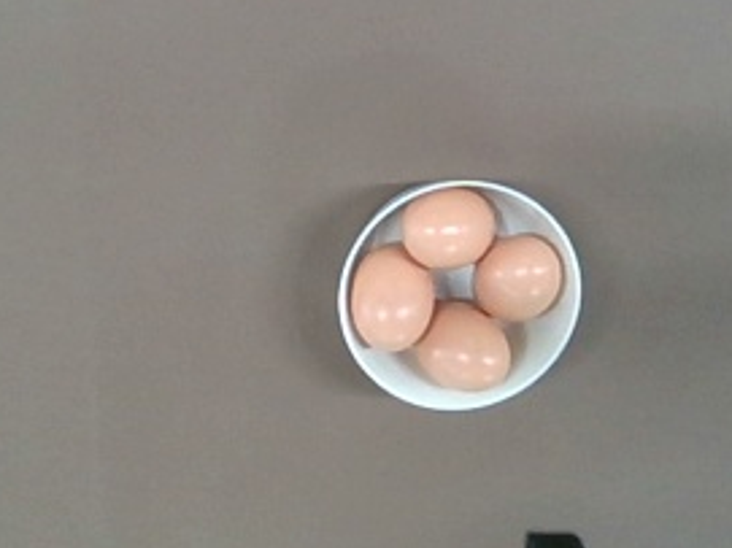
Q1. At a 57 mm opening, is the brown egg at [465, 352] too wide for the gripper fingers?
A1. No

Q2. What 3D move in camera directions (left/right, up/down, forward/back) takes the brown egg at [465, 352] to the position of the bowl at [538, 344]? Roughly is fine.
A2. Right by 39 mm, up by 1 mm and forward by 16 mm

